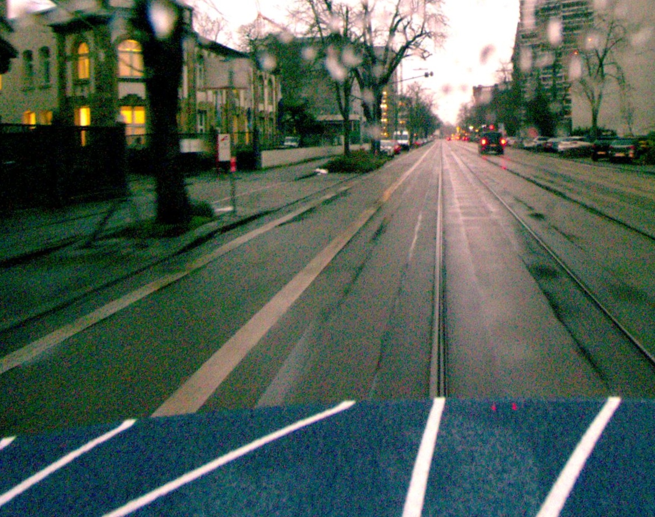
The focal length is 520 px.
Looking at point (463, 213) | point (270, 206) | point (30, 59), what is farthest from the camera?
point (30, 59)

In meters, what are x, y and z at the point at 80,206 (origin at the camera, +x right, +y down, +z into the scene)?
(-5.83, -1.43, 14.36)

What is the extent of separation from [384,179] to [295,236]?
39.5 ft

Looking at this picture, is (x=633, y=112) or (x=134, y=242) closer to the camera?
(x=134, y=242)

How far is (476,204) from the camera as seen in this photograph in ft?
39.6

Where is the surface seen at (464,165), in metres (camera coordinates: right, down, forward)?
(7.34, -4.72, 26.39)

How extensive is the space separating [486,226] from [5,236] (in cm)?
860

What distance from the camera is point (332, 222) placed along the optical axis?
1124 cm

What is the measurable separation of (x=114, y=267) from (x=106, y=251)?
102 cm

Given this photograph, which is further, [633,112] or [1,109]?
[633,112]

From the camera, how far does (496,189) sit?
48.5 ft

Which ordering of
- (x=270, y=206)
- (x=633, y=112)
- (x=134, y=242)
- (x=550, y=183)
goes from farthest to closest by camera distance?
(x=633, y=112)
(x=550, y=183)
(x=270, y=206)
(x=134, y=242)

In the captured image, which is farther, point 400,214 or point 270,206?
point 270,206

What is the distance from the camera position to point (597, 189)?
13341mm

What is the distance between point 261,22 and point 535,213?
5399cm

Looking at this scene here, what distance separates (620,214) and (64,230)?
10.8m

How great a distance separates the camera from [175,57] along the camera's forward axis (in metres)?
9.02

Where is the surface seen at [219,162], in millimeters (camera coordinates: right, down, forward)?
(-4619, -4397, 24547)

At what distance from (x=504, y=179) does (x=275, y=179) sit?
9450 millimetres

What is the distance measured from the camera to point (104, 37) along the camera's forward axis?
27454 millimetres

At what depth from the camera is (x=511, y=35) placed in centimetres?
4668

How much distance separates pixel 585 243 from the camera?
7.29 m

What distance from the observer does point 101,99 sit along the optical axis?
28.2 metres
